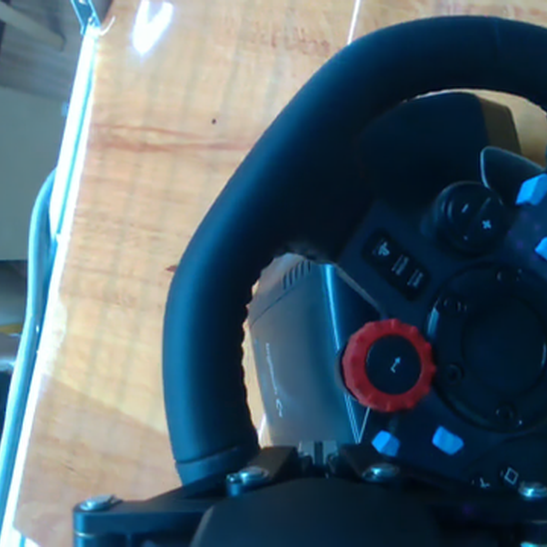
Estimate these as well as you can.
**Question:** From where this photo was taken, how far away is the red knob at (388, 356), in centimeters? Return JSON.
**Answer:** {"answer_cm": 26.0}

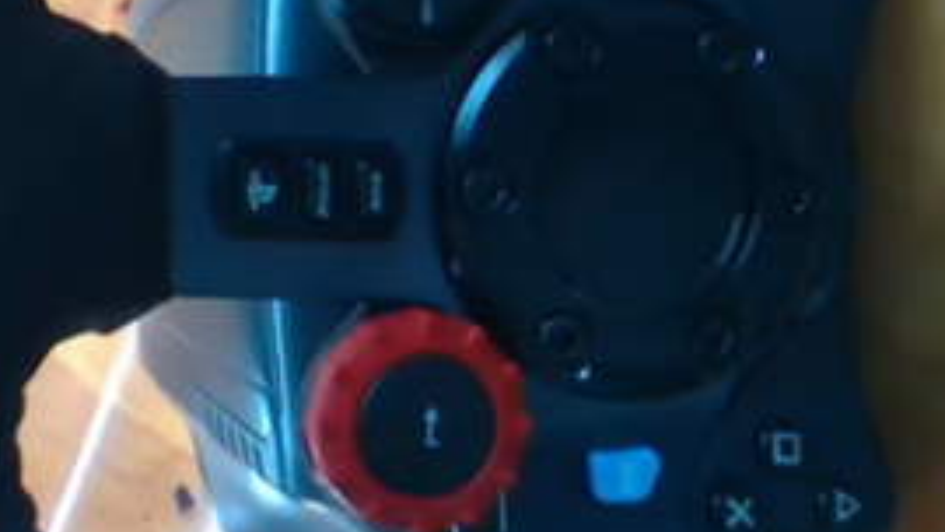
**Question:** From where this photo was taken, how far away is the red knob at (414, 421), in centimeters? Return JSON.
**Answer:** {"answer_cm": 25.3}

